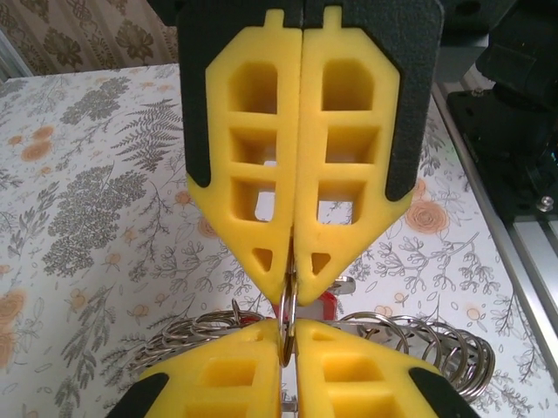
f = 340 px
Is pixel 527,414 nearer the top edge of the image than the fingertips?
no
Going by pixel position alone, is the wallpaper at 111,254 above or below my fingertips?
above
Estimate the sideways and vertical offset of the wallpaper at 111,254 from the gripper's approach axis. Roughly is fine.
left by 17 centimeters, down by 11 centimeters
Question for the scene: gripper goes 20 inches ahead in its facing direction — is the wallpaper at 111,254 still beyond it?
no
